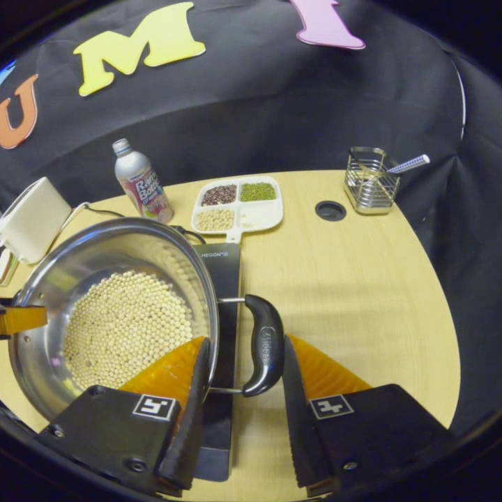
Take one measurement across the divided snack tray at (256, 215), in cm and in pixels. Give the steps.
Actual size ≈ 15.2 cm
Edge pixels: (192, 215), (282, 204)
Size in pixels = √((282 − 192)² + (215 − 204)²) = 91 px
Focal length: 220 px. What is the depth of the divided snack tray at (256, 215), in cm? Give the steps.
Depth = focal length × actual size / size in pixels = 220 × 15.2 / 91 = 36.7 cm
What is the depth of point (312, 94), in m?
0.40
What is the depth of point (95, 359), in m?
0.18
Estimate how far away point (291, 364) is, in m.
0.11
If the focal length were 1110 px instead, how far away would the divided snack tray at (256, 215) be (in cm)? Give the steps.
Depth = focal length × actual size / size in pixels = 1110 × 15.2 / 91 = 185.4 cm
